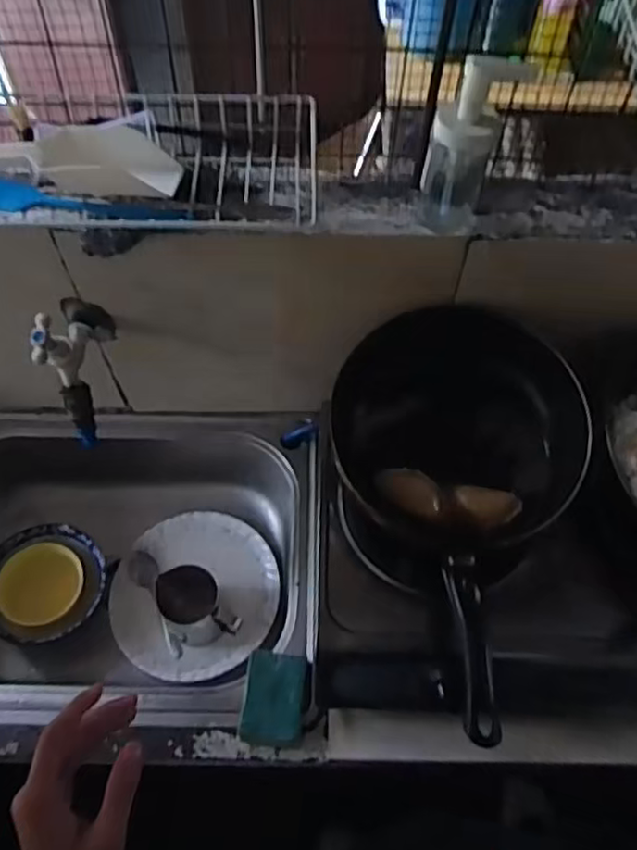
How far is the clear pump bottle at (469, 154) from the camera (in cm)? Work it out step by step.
Edges: (512, 58), (434, 231)
Physical size ≈ 18.3 cm
Size in pixels = √((512 - 434)² + (231 - 58)²) = 190 px
Focal length ≈ 660 px
Depth = focal length × physical size / size in pixels = 660 × 18.3 / 190 = 63.6 cm
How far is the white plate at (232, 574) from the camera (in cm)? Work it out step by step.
Edges: (193, 511), (193, 683)
Physical size ≈ 25.6 cm
Size in pixels = 683 - 511 = 172 px
Depth = focal length × physical size / size in pixels = 660 × 25.6 / 172 = 98.2 cm
